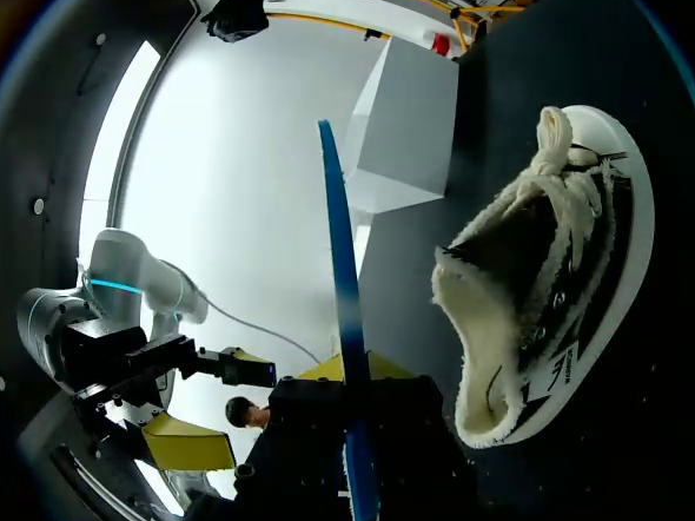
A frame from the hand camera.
range the spot at pixel 243,191 to the fleece-lined shoe at pixel 545,292: 1667 mm
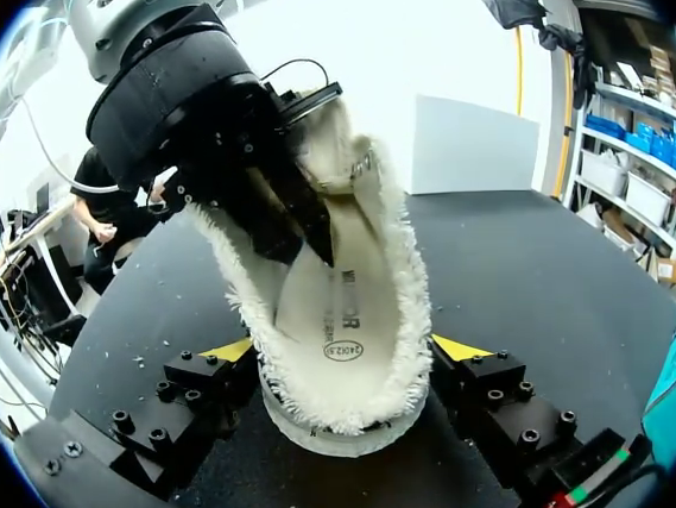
range the spot at pixel 384,229 to the spot at pixel 309,408: 75 mm
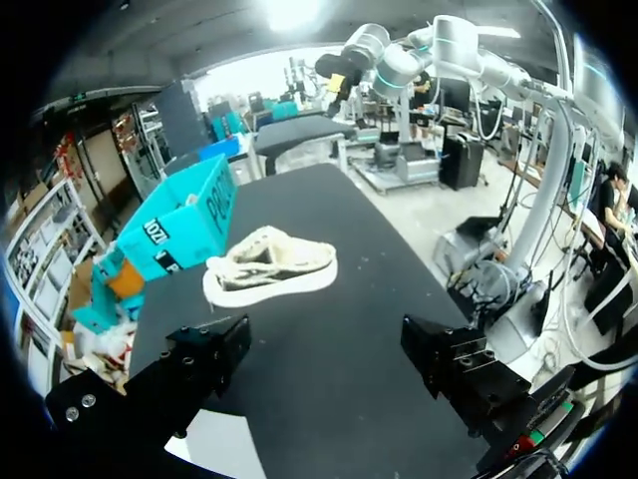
range the sneaker at pixel 270,267 to the spot at pixel 212,89: 5452 mm
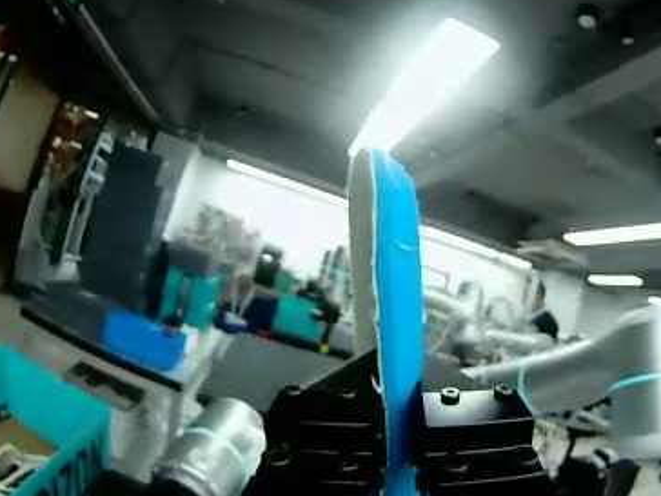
range the spot at pixel 651,122 to the insole at pixel 391,317: 3035 mm
